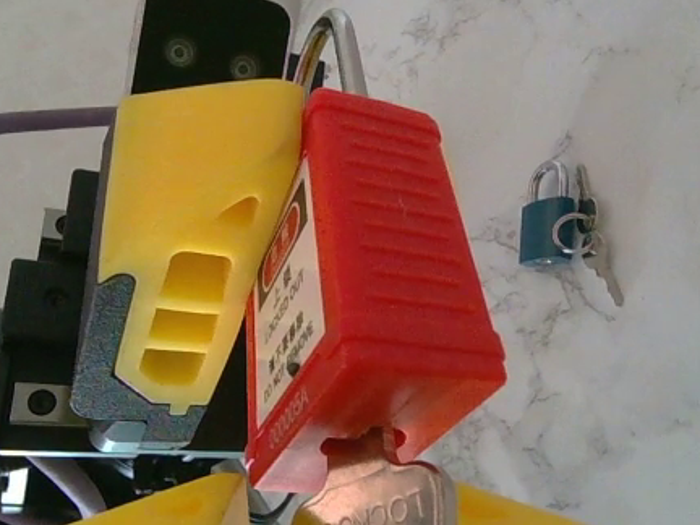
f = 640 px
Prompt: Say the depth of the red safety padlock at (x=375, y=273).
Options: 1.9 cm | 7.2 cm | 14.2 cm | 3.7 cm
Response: 7.2 cm

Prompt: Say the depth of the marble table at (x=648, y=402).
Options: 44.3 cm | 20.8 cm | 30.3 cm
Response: 20.8 cm

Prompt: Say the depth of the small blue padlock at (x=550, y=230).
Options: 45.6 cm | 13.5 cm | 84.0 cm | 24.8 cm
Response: 24.8 cm

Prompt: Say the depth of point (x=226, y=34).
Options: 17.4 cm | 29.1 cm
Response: 17.4 cm

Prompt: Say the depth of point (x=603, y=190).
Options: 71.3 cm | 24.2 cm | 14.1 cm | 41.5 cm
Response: 24.2 cm

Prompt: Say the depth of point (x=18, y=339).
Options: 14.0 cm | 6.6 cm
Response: 14.0 cm

